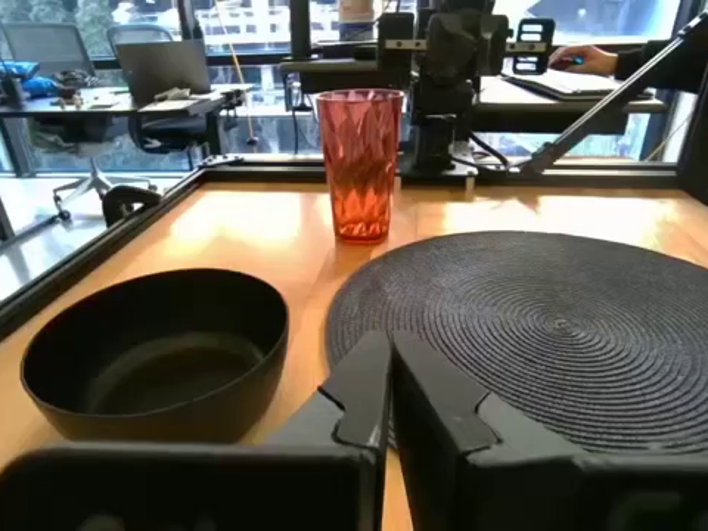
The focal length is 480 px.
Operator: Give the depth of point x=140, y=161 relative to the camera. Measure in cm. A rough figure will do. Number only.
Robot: 324
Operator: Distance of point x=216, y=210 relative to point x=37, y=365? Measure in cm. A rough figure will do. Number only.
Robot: 39
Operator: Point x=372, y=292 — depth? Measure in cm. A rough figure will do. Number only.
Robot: 43
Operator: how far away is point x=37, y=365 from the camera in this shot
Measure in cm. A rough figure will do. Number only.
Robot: 27
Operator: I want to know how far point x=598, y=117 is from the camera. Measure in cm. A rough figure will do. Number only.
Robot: 66
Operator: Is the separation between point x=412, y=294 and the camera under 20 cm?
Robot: No
